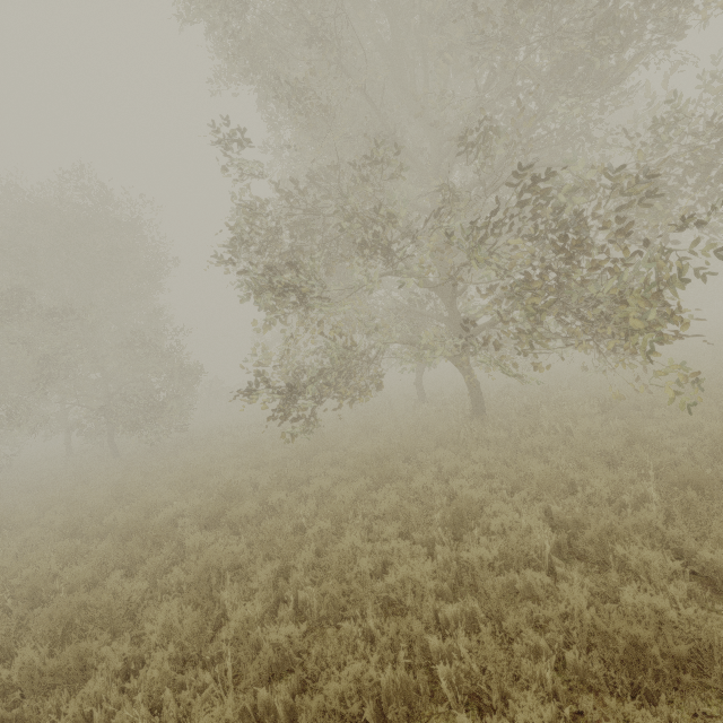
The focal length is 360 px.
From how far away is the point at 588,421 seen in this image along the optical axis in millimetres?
8914

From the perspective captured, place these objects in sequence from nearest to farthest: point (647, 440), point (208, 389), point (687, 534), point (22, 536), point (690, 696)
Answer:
point (690, 696)
point (687, 534)
point (647, 440)
point (22, 536)
point (208, 389)

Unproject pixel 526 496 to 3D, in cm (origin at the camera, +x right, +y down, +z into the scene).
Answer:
(291, 238, 637)

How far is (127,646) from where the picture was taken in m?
4.32

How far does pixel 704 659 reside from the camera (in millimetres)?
3082

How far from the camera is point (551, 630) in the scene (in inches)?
148

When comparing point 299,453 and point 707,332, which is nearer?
point 299,453

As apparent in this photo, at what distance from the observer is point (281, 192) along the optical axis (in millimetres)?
9109

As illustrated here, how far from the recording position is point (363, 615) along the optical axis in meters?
4.60

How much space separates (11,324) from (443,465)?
16624mm

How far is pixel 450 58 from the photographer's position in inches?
363

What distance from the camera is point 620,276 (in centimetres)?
520

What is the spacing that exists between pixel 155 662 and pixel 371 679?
7.33 ft

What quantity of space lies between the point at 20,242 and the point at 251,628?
2278 centimetres

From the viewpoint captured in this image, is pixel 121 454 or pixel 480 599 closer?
pixel 480 599

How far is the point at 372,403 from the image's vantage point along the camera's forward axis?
20047mm

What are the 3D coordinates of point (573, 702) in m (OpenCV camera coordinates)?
(1.86, 3.00, 3.18)

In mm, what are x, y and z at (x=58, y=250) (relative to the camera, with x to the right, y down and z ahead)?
(-14028, -5146, 16719)

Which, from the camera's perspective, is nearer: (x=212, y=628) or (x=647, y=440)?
(x=212, y=628)

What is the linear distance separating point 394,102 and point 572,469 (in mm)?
13532

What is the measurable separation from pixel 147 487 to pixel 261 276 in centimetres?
954

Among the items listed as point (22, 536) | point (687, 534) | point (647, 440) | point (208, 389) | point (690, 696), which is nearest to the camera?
point (690, 696)

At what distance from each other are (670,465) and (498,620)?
496 centimetres
